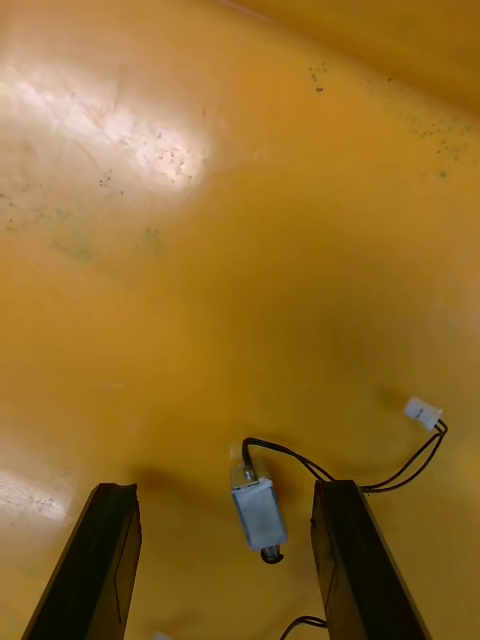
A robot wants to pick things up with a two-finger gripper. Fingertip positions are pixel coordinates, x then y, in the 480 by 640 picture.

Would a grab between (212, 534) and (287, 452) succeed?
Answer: Yes

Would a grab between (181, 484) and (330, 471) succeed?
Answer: Yes

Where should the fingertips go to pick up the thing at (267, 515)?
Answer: [[205, 528], [319, 497]]

